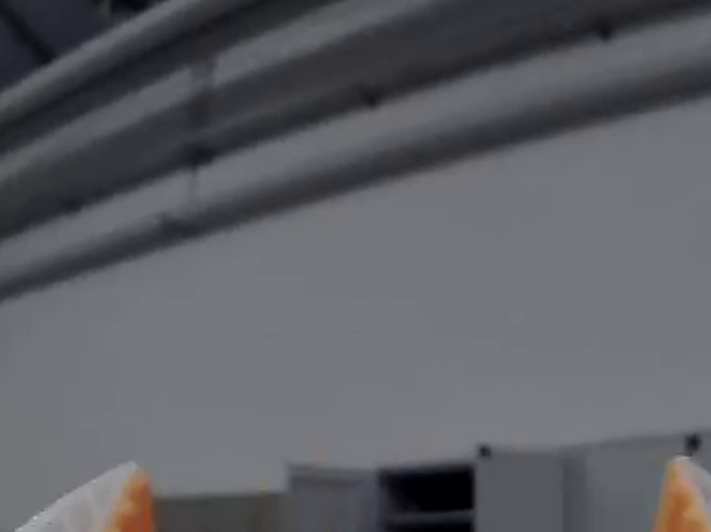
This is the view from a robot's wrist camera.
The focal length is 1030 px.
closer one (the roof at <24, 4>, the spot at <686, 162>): The spot at <686, 162>
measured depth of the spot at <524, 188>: 4.3 m
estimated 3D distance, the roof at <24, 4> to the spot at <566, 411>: 3.8 m
